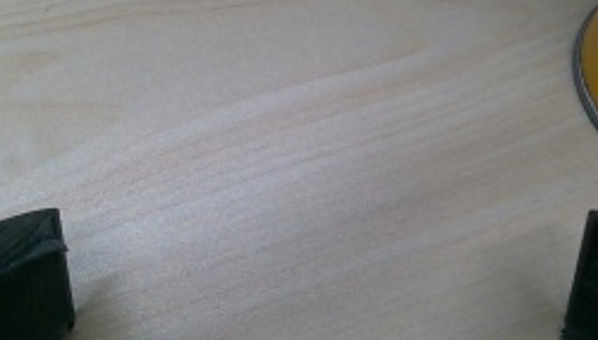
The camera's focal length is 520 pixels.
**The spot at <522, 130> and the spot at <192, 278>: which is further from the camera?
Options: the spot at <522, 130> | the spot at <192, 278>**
the spot at <522, 130>

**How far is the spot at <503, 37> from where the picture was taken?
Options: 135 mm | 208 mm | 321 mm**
135 mm

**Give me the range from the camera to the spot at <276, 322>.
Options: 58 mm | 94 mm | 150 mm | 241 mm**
94 mm

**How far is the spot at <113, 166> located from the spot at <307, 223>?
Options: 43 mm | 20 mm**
43 mm

